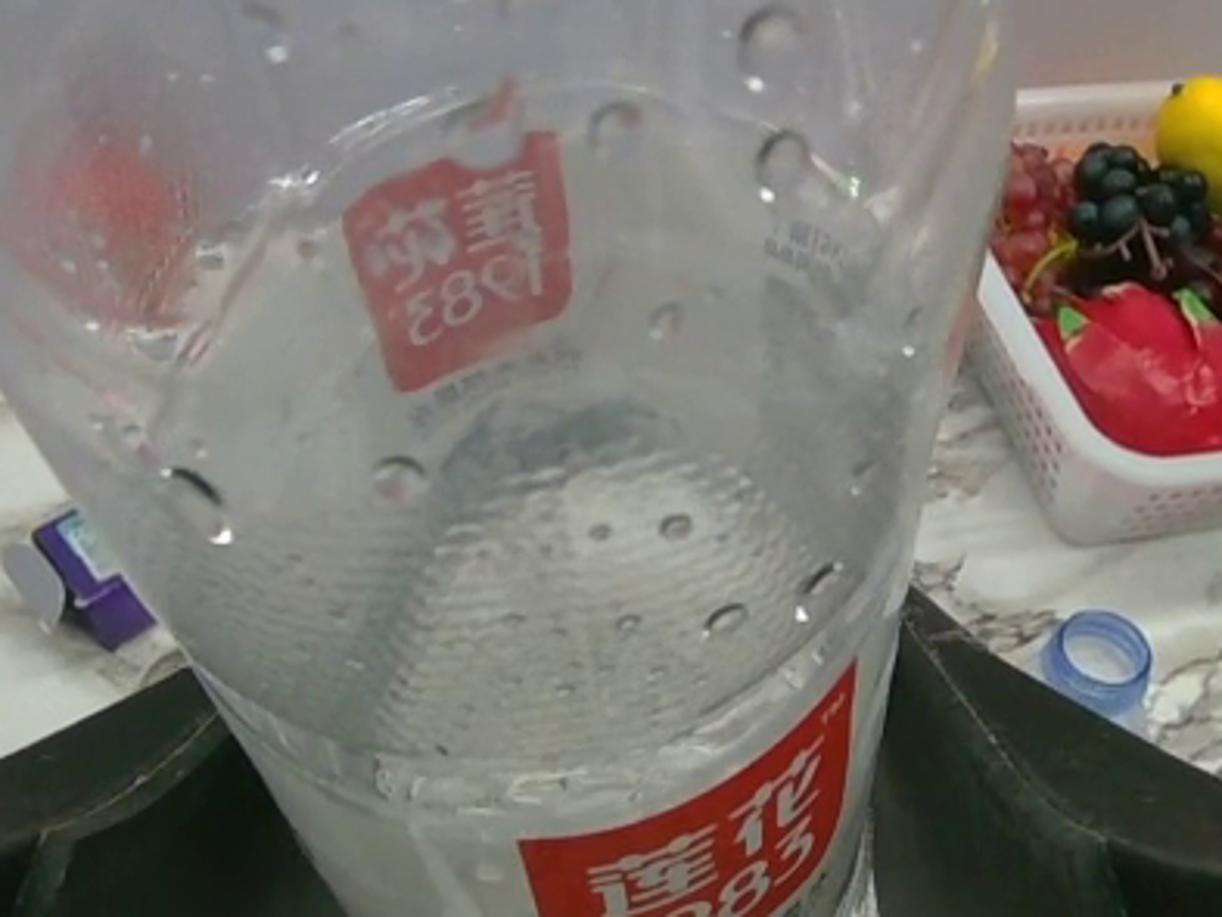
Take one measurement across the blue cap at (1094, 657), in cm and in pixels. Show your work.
Real size ≈ 3.0 cm
Edge pixels: (1050, 635), (1145, 682)
Apparent size = √((1145 - 1050)² + (682 - 635)²) = 106 px
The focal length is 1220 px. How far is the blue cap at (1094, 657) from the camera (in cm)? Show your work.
Distance from the camera = focal length × real size / apparent size = 1220 × 3.0 / 106 = 34.5 cm
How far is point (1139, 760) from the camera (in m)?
0.086
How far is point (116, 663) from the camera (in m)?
0.515
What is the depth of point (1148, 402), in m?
0.544
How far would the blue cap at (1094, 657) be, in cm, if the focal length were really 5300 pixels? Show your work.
Distance from the camera = focal length × real size / apparent size = 5300 × 3.0 / 106 = 150.0 cm
